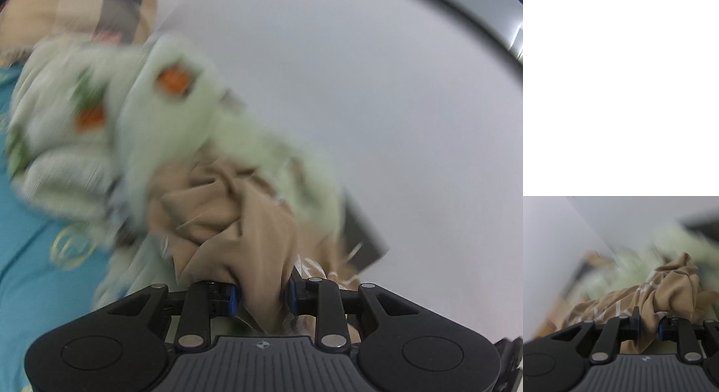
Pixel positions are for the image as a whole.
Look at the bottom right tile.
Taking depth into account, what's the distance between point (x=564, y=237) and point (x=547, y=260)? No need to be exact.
24 cm

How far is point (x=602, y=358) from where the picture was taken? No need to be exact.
6 cm

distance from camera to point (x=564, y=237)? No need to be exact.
122 cm

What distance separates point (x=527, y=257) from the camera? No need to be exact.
118 cm

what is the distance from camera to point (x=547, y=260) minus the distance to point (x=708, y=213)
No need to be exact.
98 cm

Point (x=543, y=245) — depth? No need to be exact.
119 cm

